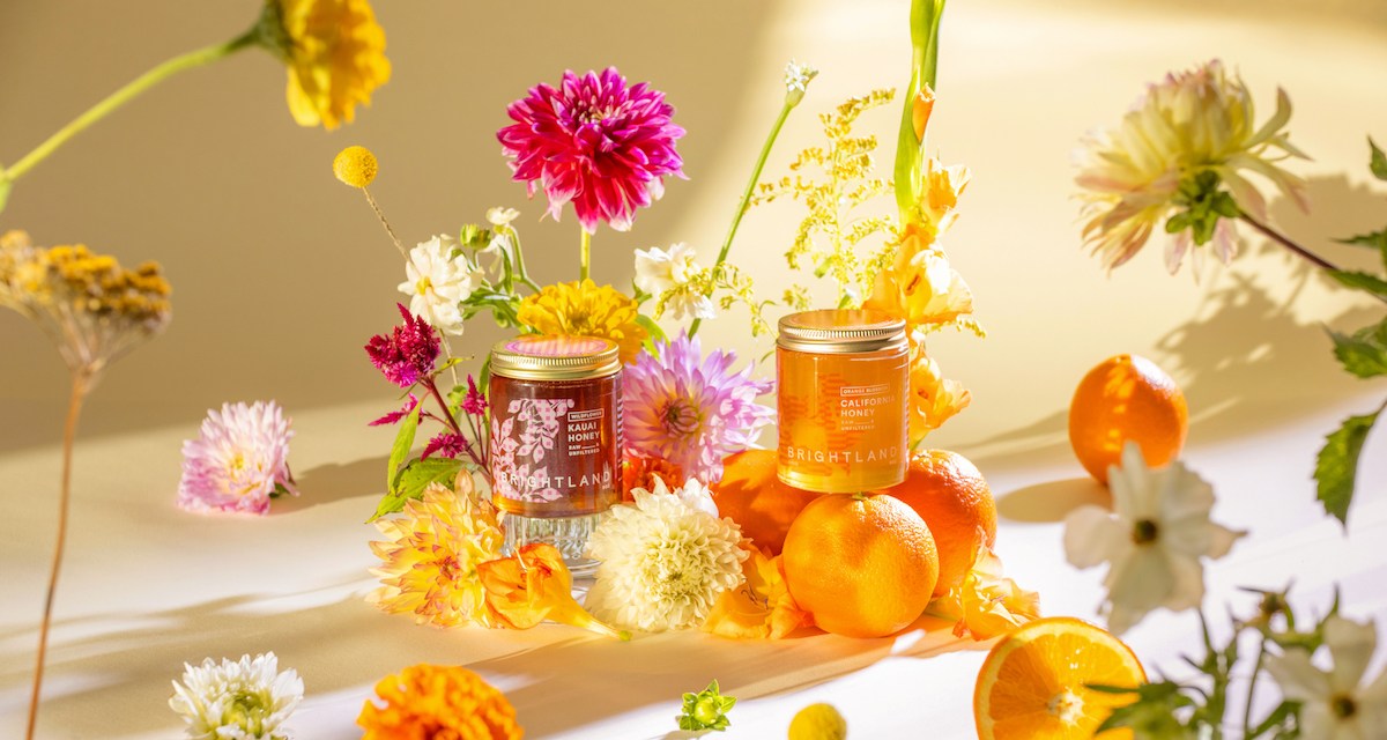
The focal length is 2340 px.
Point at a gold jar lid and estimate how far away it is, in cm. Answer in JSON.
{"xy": [555, 357], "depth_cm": 123.7}
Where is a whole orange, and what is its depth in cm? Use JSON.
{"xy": [860, 564], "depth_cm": 120.5}
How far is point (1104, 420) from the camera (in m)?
1.49
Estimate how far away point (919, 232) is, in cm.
130.5
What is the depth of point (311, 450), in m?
1.65
